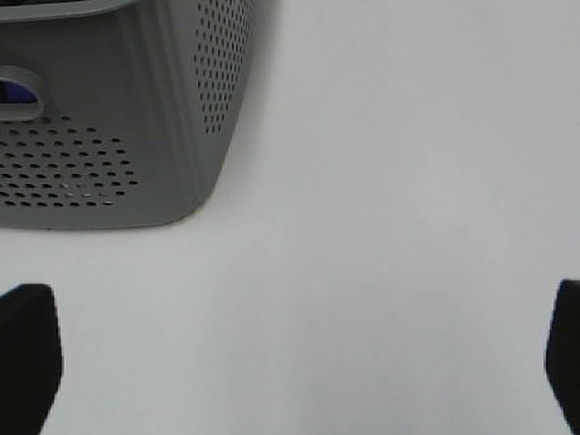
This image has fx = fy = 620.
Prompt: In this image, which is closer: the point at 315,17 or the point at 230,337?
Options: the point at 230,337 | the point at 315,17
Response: the point at 230,337

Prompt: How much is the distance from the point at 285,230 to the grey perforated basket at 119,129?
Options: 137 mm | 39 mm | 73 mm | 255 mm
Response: 137 mm

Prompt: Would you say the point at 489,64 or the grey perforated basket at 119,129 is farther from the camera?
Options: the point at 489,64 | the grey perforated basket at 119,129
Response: the point at 489,64

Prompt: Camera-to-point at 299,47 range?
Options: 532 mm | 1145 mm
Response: 532 mm

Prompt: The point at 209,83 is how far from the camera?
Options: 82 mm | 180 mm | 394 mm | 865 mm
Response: 394 mm

